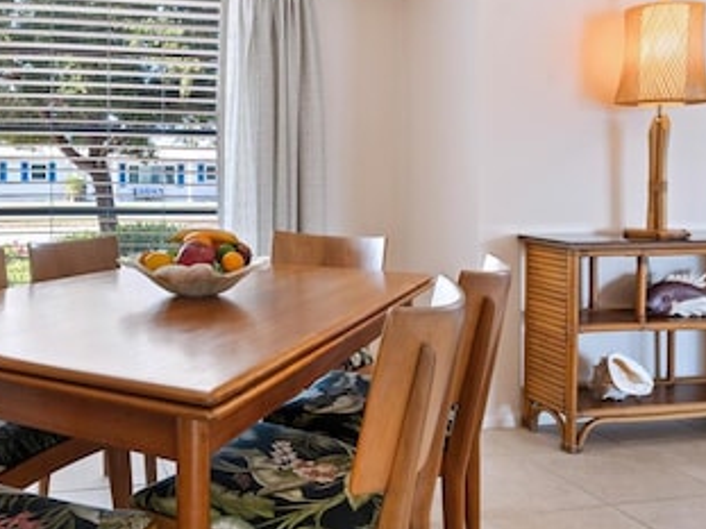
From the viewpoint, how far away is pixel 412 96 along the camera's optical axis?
3993 millimetres

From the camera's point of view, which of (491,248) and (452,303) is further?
(491,248)

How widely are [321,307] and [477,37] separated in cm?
213

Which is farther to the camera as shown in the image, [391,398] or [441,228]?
[441,228]

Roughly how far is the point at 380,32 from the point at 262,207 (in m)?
1.13

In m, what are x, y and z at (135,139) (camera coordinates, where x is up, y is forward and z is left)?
(0.61, 3.64, 1.06)

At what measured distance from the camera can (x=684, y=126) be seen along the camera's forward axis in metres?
3.80

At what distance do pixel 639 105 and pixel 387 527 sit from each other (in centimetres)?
269

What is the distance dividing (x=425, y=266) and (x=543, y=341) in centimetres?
73

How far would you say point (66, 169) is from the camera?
3515 mm

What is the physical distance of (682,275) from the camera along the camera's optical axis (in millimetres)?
3595

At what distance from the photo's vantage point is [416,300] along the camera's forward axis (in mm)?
2039

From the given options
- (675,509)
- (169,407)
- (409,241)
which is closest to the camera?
(169,407)

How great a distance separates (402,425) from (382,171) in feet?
9.57

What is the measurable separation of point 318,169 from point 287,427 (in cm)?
211

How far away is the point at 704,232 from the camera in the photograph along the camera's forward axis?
3.75m

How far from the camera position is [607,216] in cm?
371

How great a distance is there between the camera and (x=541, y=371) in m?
3.44

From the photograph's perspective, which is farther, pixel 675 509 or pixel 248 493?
pixel 675 509

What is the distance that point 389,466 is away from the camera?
1269 mm

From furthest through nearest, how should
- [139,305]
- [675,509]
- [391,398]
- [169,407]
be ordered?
[675,509]
[139,305]
[391,398]
[169,407]

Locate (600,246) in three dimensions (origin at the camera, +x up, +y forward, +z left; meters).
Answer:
(0.08, 3.18, -0.92)

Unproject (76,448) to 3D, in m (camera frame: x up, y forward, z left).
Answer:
(-0.43, 1.75, 0.65)
